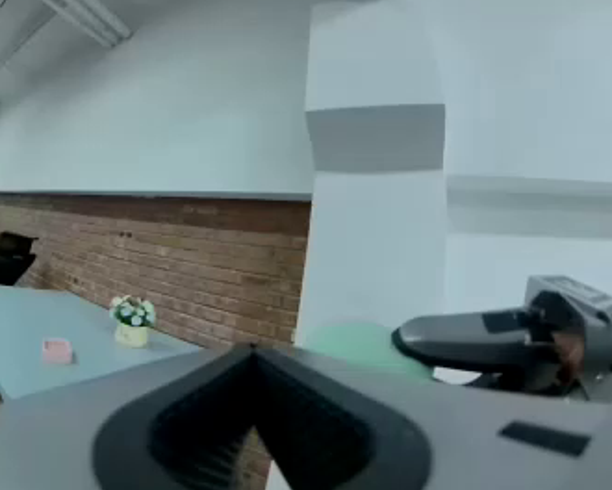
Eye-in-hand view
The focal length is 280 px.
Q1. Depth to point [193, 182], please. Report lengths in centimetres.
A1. 111.6 centimetres

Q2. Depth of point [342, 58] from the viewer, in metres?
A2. 0.784 metres

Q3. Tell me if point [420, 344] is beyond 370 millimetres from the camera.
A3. no

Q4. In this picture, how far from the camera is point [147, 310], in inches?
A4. 36.4 inches

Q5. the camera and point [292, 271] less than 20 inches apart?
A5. no

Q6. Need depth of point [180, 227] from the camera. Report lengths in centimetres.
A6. 126.5 centimetres

